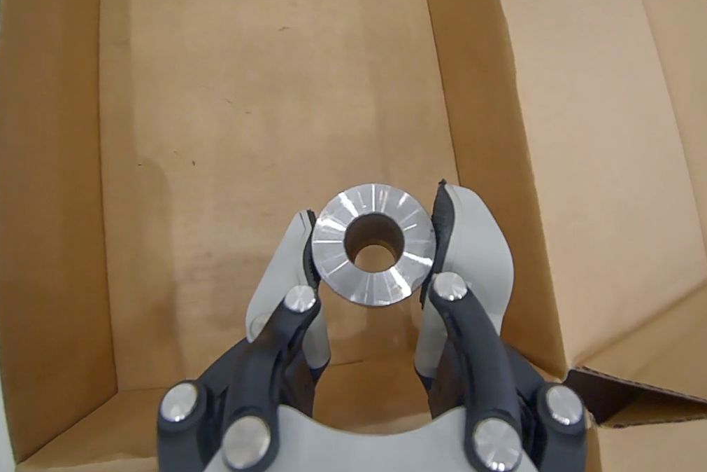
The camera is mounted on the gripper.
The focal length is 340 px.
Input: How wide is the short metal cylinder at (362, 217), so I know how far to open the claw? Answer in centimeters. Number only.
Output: 4.0
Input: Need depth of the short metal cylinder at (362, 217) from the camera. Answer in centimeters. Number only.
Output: 11.2
